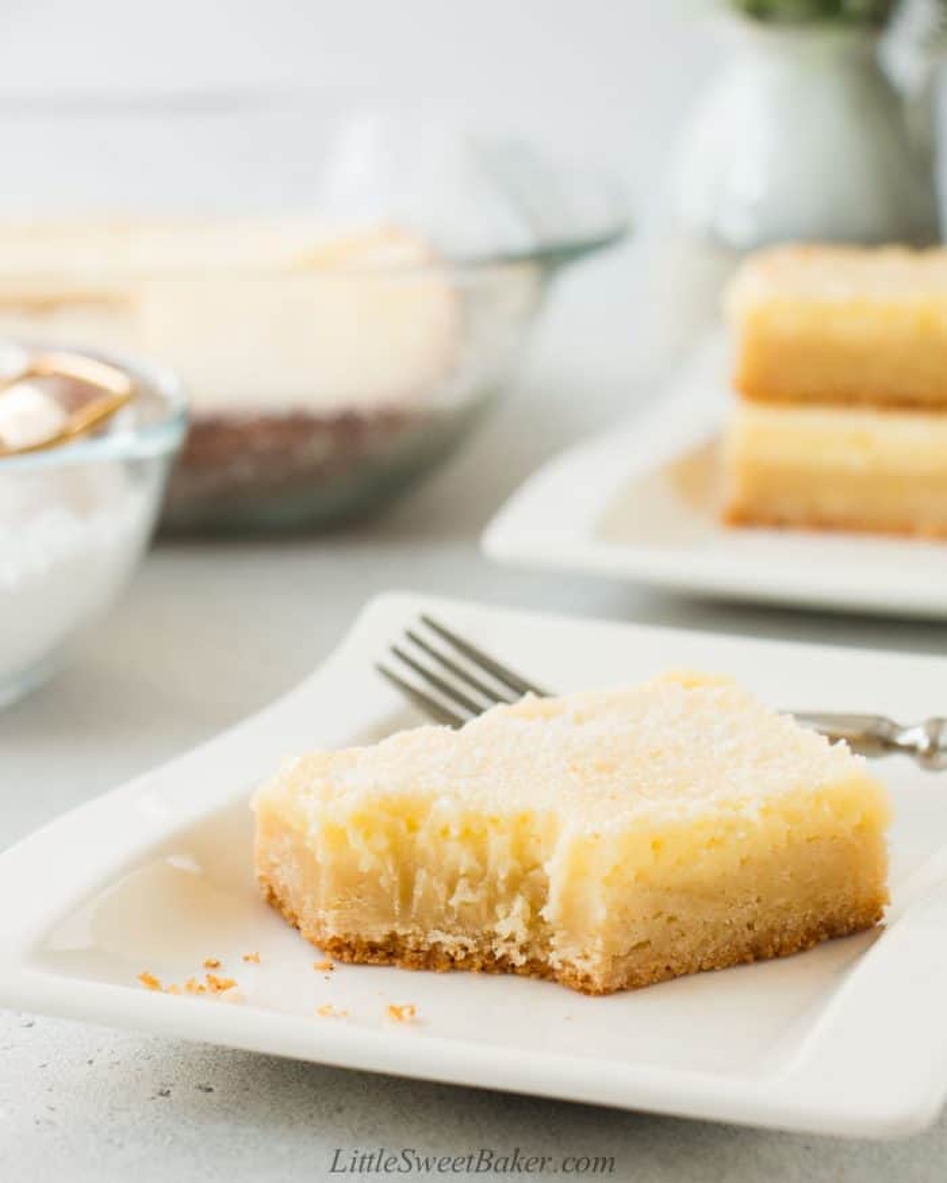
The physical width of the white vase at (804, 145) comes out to 8.0 centimeters.
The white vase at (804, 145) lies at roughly 105.5 centimeters from the camera.
